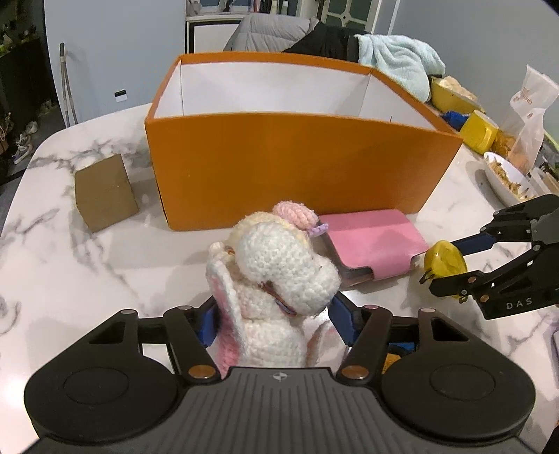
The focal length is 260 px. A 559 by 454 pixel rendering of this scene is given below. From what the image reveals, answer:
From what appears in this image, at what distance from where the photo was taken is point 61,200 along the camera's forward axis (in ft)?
0.705

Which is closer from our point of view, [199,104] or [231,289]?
[231,289]

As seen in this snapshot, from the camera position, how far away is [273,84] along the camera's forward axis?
302 millimetres

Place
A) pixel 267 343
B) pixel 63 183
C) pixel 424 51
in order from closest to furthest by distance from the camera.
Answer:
pixel 267 343 < pixel 63 183 < pixel 424 51

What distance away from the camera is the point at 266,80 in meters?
0.295

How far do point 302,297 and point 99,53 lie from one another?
1.620 metres

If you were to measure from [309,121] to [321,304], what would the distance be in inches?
4.40

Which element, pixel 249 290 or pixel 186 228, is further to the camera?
pixel 186 228

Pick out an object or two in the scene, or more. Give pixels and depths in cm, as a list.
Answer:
- marble desk (105, 265): 18.0 cm
- orange box (300, 164): 18.4 cm
- brown carton (105, 192): 18.0 cm
- crocheted bunny (280, 276): 11.3 cm

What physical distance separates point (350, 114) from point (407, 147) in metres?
0.202

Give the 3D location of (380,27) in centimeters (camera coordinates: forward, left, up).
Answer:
(80.3, -43.8, 89.4)

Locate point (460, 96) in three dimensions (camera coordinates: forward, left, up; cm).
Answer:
(47.8, -46.1, 34.9)

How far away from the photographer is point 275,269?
0.112 metres

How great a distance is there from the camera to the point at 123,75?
1.093m

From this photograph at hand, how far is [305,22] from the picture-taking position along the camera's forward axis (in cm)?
61.4

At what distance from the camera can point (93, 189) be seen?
0.179 metres

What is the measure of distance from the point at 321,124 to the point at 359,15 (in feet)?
4.501

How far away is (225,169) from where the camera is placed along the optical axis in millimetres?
174
